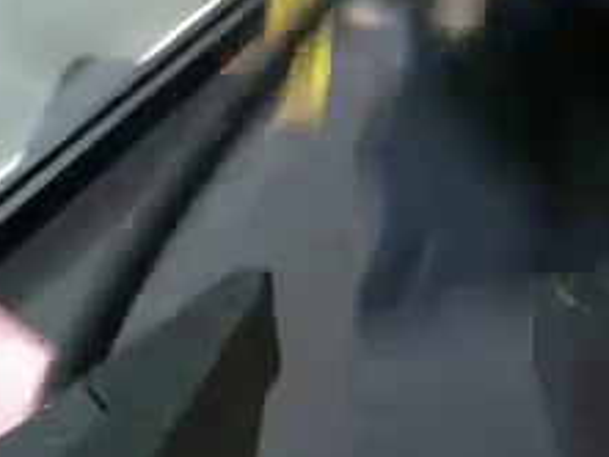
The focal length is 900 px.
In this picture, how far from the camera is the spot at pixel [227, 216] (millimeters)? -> 415 millimeters
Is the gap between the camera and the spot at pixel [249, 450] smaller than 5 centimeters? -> no
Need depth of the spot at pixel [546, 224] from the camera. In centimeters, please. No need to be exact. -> 17 centimeters
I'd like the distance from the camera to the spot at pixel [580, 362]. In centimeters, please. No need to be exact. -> 9 centimeters
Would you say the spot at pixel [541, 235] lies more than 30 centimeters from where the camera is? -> no
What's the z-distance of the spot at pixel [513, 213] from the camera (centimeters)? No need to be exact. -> 17 centimeters
